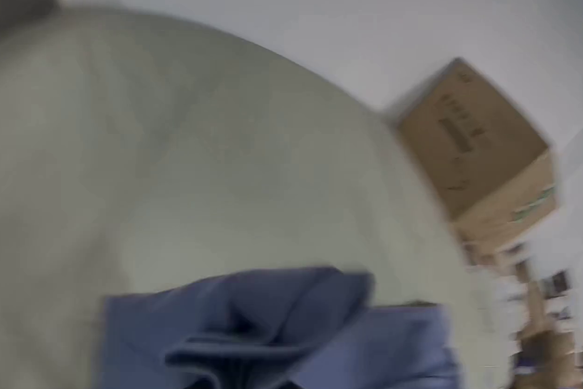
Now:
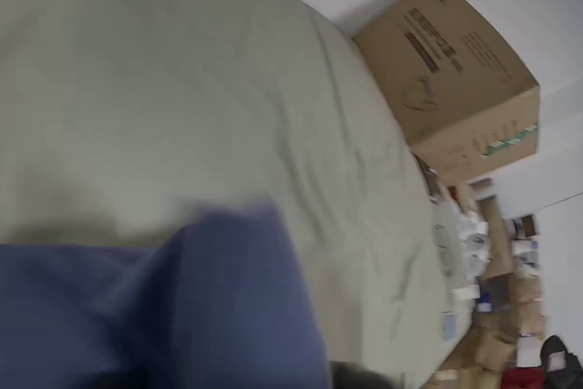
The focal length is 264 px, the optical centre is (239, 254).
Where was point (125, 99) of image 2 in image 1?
[285, 196]
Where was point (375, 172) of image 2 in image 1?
[427, 249]
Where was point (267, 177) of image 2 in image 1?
[365, 254]
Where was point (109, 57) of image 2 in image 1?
[266, 162]
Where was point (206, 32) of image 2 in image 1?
[313, 144]
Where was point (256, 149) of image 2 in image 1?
[357, 235]
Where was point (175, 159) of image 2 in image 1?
[319, 240]
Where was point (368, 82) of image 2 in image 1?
[414, 170]
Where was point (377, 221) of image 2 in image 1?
[431, 286]
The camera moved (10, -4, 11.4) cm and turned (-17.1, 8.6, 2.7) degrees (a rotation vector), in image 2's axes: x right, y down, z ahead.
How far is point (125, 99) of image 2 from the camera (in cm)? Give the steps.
Match in image 1: (285, 196)
Lens distortion: too large to triangulate
Depth by eye ≈ 18.4 cm
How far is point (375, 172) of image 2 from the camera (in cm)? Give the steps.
Match in image 1: (427, 249)
Lens distortion: too large to triangulate
Depth by eye ≈ 41.9 cm
